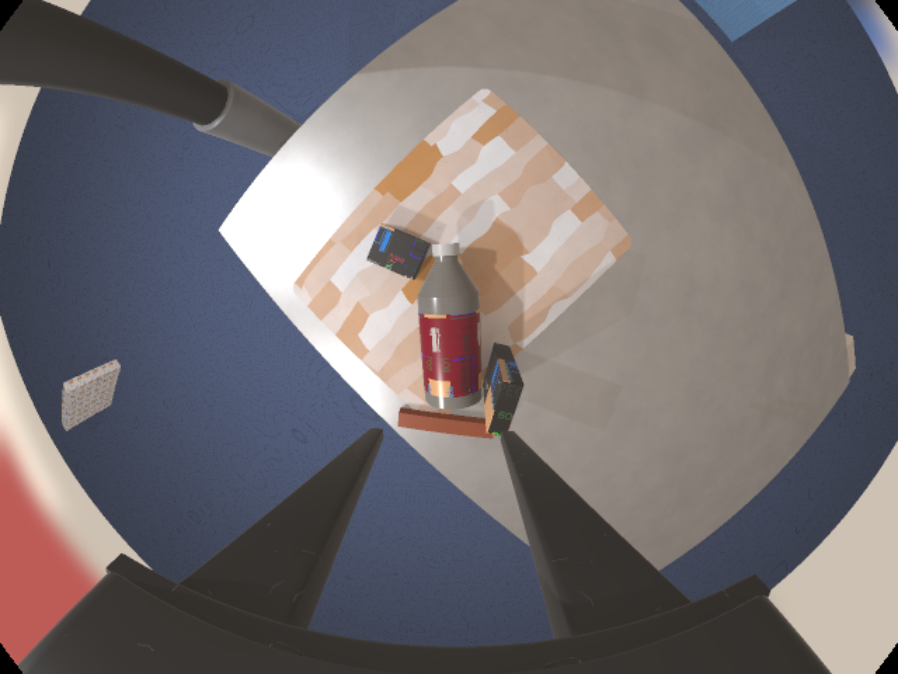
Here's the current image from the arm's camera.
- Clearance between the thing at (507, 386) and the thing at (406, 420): 1.9 inches
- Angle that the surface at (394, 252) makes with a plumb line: 90 deg
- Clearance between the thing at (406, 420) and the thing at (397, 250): 7.0 inches
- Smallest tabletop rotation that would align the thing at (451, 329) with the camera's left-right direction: 87 deg
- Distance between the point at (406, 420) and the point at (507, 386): 7.5 inches
